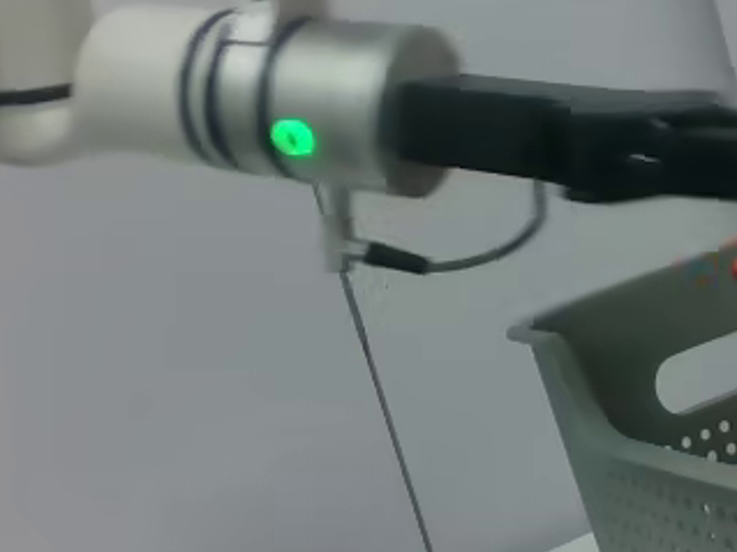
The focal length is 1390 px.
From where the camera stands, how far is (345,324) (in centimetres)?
86.8

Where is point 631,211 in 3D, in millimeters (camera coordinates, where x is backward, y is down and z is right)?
(-922, -43, 175)

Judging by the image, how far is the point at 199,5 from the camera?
2.719 feet

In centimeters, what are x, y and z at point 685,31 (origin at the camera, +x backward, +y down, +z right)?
(-92.3, -16.3, 21.0)

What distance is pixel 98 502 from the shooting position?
0.82 metres

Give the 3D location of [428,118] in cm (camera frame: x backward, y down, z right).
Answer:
(-49.6, -5.6, 2.1)

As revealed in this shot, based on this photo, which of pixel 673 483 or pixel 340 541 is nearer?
pixel 673 483

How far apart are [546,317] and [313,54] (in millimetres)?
146

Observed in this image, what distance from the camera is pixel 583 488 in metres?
0.53

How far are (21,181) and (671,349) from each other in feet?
1.29

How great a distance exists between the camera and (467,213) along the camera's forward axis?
2.916 ft

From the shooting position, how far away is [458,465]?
89.5 centimetres

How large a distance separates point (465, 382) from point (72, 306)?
0.820ft

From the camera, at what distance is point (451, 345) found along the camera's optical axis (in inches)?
35.05

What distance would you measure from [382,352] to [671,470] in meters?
0.45

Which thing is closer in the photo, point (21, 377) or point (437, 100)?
point (437, 100)

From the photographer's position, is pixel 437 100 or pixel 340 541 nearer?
pixel 437 100

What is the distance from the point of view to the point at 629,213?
92.2 cm

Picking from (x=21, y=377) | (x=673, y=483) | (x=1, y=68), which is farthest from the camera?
(x=21, y=377)

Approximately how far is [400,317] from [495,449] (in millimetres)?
109

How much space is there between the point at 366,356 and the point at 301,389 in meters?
0.05

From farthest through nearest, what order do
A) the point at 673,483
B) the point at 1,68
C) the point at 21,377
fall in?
the point at 21,377
the point at 1,68
the point at 673,483

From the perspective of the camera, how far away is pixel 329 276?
0.86 meters
